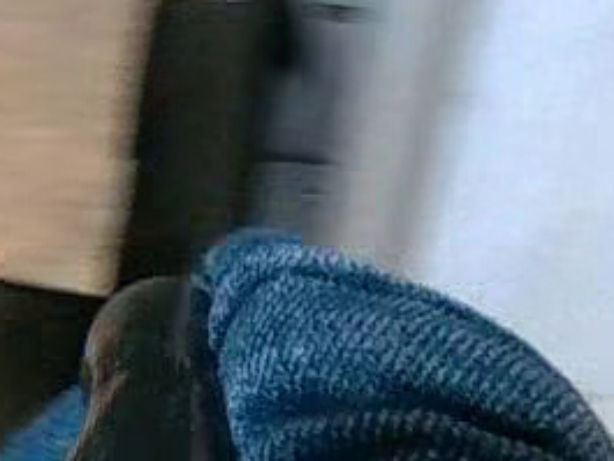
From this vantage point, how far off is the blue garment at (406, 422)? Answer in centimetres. 6.1
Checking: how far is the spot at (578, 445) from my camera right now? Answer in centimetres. 6.4
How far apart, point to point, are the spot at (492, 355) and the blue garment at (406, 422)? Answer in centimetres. 1.0
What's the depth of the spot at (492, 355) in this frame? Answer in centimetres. 6.7
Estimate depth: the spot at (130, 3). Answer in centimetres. 52.7
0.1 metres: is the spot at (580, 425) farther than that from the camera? no
